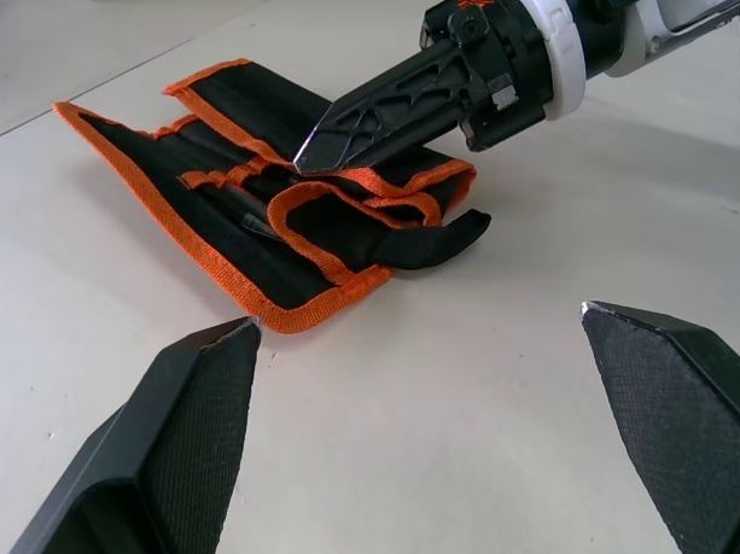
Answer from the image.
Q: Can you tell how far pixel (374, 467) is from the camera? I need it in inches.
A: 6.1 in from the camera.
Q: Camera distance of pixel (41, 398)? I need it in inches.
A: Approximately 6.7 in.
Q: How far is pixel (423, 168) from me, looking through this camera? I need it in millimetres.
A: The camera is 225 mm from pixel (423, 168).
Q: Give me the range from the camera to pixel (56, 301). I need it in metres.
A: 0.198 m.
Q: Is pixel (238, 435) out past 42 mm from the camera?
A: Yes
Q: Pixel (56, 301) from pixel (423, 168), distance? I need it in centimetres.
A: About 17.0 cm, straight-line.
